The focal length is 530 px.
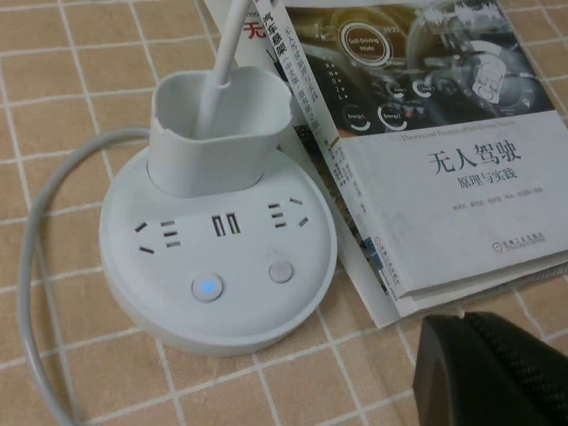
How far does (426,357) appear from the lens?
0.373 ft

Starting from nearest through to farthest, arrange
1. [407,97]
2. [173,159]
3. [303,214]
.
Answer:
[173,159], [303,214], [407,97]

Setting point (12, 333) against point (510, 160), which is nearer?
point (12, 333)

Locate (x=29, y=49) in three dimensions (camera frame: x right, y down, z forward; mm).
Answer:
(-172, -111, 357)

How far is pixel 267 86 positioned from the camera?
0.945ft

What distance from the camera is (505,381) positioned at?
9.3 cm

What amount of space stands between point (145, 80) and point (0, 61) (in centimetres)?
9.4

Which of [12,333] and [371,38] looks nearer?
[12,333]

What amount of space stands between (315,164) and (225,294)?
129 millimetres

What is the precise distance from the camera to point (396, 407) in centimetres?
31.0

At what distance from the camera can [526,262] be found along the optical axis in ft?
1.147

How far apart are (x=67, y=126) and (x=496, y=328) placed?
0.303m

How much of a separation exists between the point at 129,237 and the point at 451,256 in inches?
7.40

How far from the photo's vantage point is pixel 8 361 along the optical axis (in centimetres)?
26.7

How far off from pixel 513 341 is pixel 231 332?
0.189 m

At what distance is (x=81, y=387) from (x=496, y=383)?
233 millimetres

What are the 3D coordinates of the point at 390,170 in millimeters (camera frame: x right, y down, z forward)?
(68, -27, 345)

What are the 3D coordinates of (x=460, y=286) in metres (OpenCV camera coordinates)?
(0.105, 0.044, 0.327)

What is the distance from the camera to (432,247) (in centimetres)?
32.5

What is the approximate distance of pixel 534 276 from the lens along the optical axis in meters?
0.381

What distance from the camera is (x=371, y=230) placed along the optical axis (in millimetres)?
331

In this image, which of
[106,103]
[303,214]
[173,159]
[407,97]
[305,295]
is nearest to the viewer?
[173,159]

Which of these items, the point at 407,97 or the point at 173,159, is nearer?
the point at 173,159
